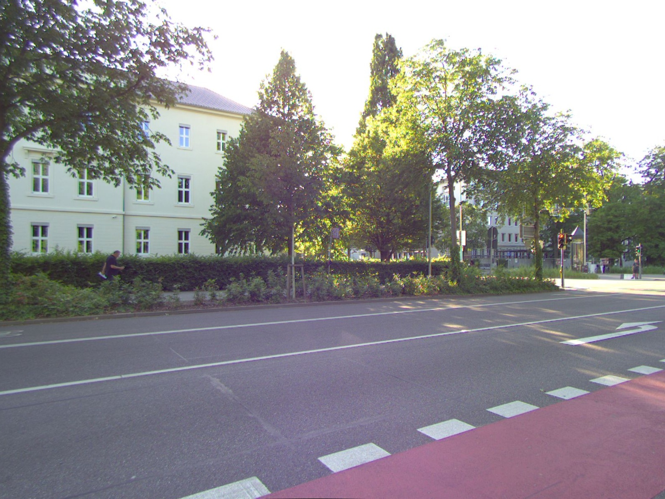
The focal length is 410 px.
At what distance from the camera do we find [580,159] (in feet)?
63.8

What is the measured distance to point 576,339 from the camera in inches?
298

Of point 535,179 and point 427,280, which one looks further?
point 535,179

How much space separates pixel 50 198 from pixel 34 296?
2070 cm

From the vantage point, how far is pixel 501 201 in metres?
21.3

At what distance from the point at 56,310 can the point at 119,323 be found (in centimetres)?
249

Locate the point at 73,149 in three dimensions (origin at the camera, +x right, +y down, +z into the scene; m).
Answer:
(-7.43, -2.76, 11.50)

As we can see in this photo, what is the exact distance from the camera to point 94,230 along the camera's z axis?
93.6ft

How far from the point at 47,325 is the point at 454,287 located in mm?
15171

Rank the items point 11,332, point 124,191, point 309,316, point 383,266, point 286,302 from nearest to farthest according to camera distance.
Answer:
point 11,332
point 309,316
point 286,302
point 383,266
point 124,191

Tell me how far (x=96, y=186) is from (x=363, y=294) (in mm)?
22932

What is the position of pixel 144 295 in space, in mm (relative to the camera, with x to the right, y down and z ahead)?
(-5697, 1313, 12129)

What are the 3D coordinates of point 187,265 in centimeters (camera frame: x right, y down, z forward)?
(-645, 69, 1791)

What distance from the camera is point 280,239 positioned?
25424 millimetres

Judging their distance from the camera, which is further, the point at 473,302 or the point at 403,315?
the point at 473,302

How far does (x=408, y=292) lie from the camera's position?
17.2 m

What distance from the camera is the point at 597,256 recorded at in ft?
171

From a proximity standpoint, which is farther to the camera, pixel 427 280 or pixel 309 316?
pixel 427 280

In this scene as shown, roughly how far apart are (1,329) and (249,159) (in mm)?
8186

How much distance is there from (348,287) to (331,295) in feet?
3.07

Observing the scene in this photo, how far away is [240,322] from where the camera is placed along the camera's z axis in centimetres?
932

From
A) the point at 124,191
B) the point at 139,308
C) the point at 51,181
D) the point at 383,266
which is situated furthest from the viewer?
the point at 124,191

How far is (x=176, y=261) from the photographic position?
1760cm
